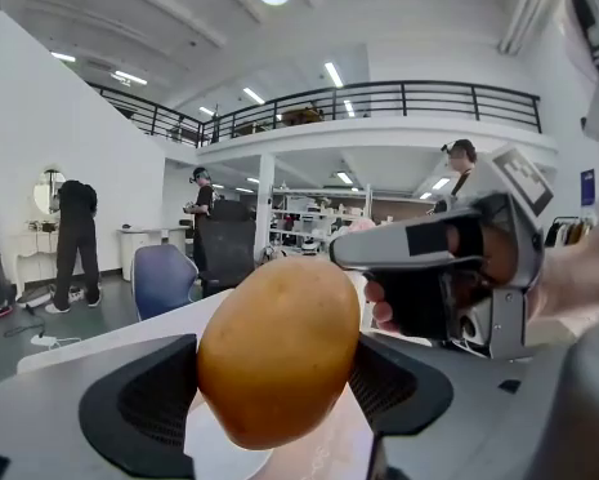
<question>Checking: how far is the surface at x=370, y=88 from my camera right now? Use feet. Tell me briefly.</question>
<answer>About 10.0 feet.</answer>
<question>Is the surface at x=141, y=154 nearer to the camera than the potato at pixel x=277, y=351, or the other way round? Answer in a sentence.</question>
<answer>The potato at pixel x=277, y=351 is nearer the lens.</answer>
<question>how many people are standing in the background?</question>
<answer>there are three people in the background.</answer>
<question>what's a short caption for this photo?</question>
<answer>gripper holding a potato-like object in a workshop</answer>
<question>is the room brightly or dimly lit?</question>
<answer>brightly lit</answer>
